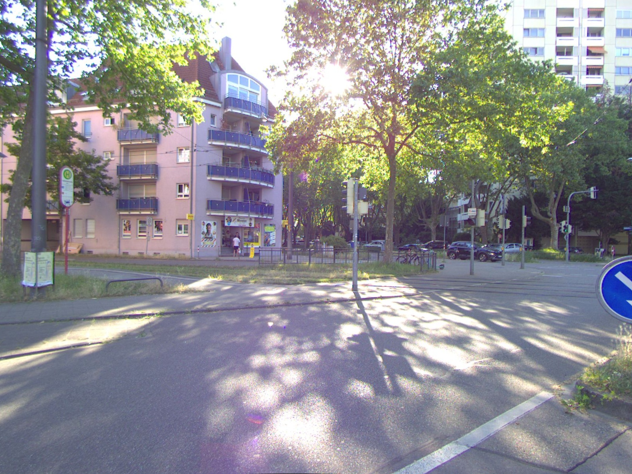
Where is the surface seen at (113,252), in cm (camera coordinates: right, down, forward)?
(-1507, 109, 2821)

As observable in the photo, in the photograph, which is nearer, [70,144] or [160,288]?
[160,288]

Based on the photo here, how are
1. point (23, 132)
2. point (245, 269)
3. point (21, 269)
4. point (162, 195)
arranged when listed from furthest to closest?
point (162, 195) > point (245, 269) > point (23, 132) > point (21, 269)

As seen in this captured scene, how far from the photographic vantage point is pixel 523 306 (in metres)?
9.59

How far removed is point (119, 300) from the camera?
9.45 metres

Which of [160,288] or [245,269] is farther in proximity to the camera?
[245,269]

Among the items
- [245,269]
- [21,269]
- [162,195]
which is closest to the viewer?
[21,269]

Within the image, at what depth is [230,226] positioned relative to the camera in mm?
34002

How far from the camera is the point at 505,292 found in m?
12.0

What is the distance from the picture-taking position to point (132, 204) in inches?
1211

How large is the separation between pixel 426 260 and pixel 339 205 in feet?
29.9

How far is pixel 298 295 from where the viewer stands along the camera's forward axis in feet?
34.6

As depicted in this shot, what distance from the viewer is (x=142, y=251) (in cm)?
2807

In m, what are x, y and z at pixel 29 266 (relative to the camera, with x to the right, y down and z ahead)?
(-7.44, 0.73, 9.71)

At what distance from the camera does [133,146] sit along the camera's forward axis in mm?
32010

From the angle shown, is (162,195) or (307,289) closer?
(307,289)

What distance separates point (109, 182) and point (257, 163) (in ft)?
40.3

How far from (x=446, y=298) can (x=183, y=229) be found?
2442cm

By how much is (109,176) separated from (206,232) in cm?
962

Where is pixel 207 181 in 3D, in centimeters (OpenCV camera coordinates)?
(-877, -428, 3109)

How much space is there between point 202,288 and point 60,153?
78.5ft

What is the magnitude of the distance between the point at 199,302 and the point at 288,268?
10462 millimetres

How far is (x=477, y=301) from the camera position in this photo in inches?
410
